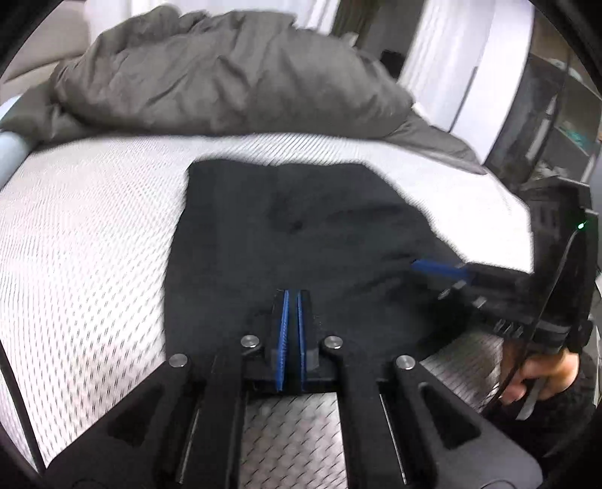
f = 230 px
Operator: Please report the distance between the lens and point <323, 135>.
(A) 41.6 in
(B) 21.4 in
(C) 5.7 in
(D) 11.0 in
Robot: (B) 21.4 in
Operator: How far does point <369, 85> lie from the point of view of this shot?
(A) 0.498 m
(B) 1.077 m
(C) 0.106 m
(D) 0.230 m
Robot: (A) 0.498 m
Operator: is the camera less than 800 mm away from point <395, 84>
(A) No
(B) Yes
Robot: (B) Yes
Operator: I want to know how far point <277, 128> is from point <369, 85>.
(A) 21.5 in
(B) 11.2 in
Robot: (B) 11.2 in
